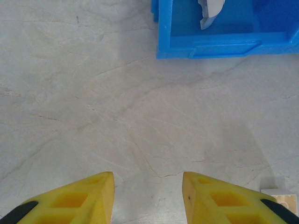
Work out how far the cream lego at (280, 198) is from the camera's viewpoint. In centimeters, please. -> Close to 22.6 cm.
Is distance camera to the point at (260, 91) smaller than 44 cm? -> yes
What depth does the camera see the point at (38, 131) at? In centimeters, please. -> Somewhere near 24.3 cm.
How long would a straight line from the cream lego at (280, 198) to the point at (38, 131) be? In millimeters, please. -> It's about 323 mm.
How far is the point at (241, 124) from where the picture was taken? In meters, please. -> It's roughly 0.248 m from the lens.
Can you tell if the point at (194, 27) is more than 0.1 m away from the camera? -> yes
